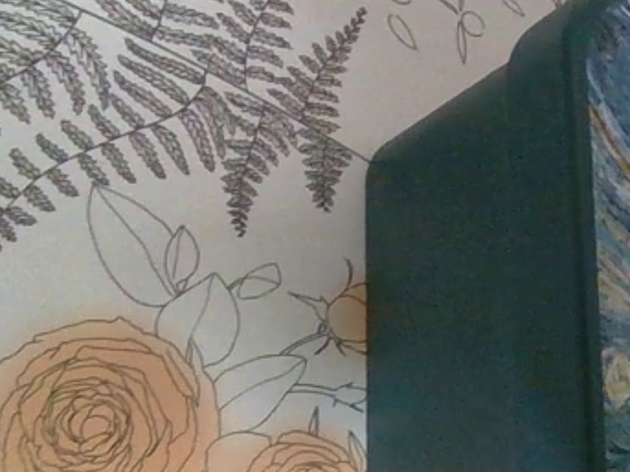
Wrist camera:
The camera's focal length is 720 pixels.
Out of the point at (393, 348) and the starry-night tin seen at (478, 371), which is closer in?
The starry-night tin seen at (478, 371)
For this image, determine the depth of the table seen at (112, 94). Report lengths in inches.
Approx. 5.8 inches
How far back from the lens is the point at (359, 48) (inches)?
Approx. 6.6 inches
Farther one, the point at (623, 443) or the point at (103, 48)?
The point at (103, 48)
Compare the depth of the point at (63, 6) and the point at (597, 232); which is closer to the camera?
The point at (597, 232)
Where along the depth axis is the point at (208, 50), counting from the camera (inches)?
Approx. 6.1 inches
